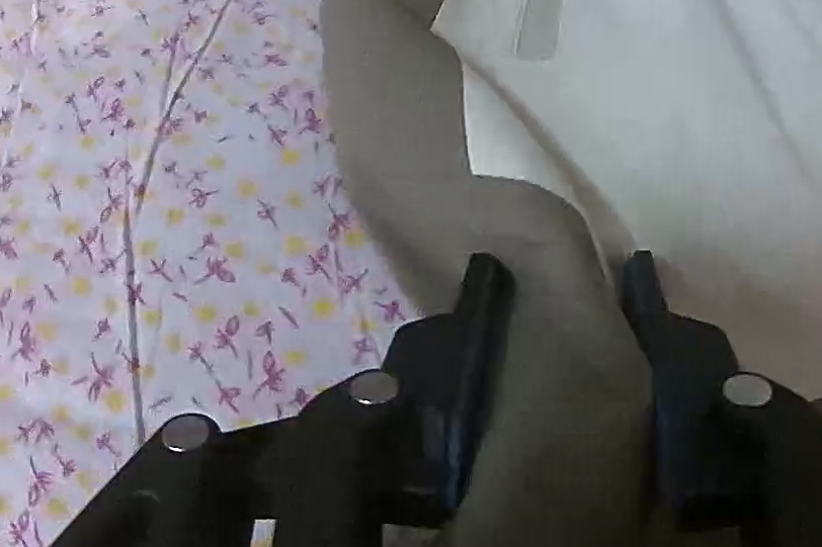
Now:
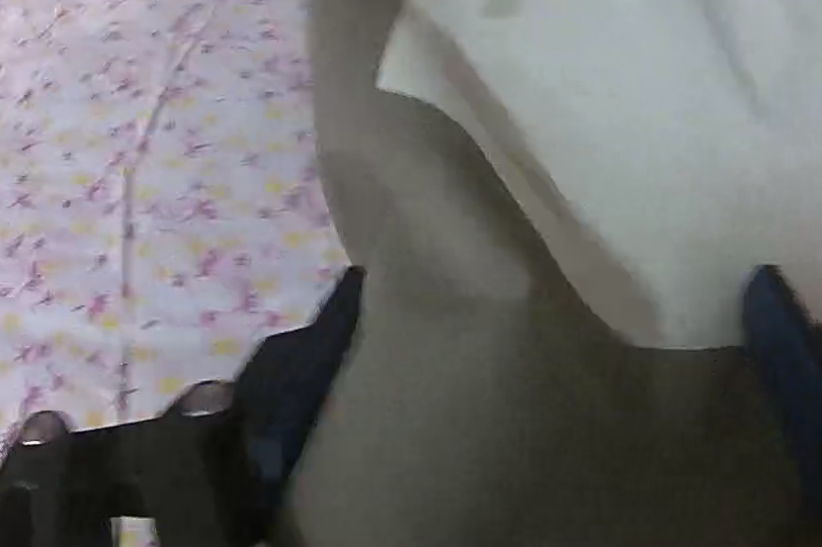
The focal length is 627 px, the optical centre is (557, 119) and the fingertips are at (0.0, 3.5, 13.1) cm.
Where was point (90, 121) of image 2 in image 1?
[79, 155]
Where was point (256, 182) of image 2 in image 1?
[274, 239]
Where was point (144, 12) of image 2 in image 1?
[133, 24]
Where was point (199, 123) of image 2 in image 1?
[204, 165]
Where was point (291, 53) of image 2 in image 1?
[302, 83]
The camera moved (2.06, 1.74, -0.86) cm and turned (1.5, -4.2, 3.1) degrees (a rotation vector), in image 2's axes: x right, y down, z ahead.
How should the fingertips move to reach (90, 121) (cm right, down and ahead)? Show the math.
Match in image 1: (79, 155)
Lens distortion: too large to triangulate
Estimated depth ≈ 13.7 cm
Right of the camera ≈ -12.8 cm
Down from the camera ≈ 0.1 cm
From the fingertips = (right, down, depth) - fingertips = (-12.8, 0.1, 13.7) - (0.0, 3.5, 13.1) = (-12.8, -3.4, 0.6) cm
Would the fingertips close on that exact spot? no
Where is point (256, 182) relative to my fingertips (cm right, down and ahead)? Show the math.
Match in image 1: (274, 239)
Lens distortion: large, but it has little effect on this depth
With the camera's turn undone = (274, 239) rotated by (-1.5, 4.2, -3.1) degrees = (333, 266)
Shift in y = 266 - 182 = 84 px
Pixels from centre = 266 - 119 = 147 px
Depth = (focal length * move down - pixels from centre * move ahead) / shift = (627 * 1.74 - 147 * (-0.86)) / 84 = (1090.98 - (-126.42)) / 84 = 1217.4 / 84 = 14.5 cm
Right of the camera ≈ -7.6 cm
Down from the camera ≈ 1.6 cm
From the fingertips = (right, down, depth) - fingertips = (-7.6, 1.6, 14.5) - (0.0, 3.5, 13.1) = (-7.6, -1.9, 1.4) cm
Would the fingertips close on that exact spot? no
